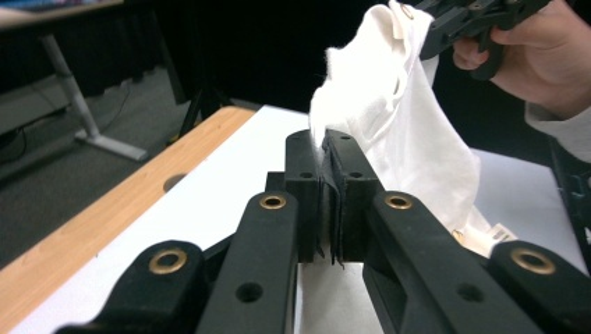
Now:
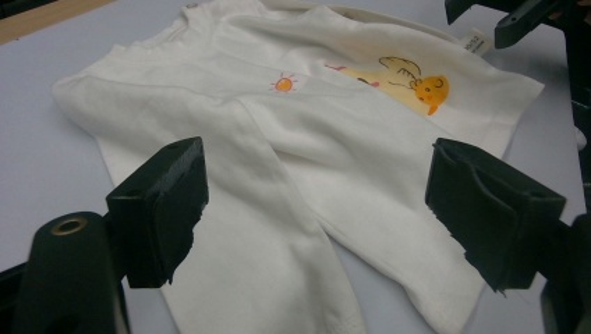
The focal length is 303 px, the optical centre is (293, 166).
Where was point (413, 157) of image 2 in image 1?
out of view
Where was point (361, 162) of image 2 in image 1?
out of view
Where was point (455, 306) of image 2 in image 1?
out of view
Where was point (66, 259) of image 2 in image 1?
on the gripper
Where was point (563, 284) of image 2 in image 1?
on the gripper
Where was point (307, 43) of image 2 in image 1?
hidden
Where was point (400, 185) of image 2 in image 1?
out of view
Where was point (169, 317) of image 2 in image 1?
out of view
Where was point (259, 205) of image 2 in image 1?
out of view
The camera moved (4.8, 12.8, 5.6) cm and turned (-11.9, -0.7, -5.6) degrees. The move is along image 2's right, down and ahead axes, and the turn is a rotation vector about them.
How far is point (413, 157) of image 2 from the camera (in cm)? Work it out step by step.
Same point in image 1: out of view, so can't triangulate
Depth by eye ~ 19.2 cm
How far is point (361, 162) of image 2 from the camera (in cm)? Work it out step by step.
Same point in image 1: out of view, so can't triangulate
Depth by eye ~ 20.6 cm
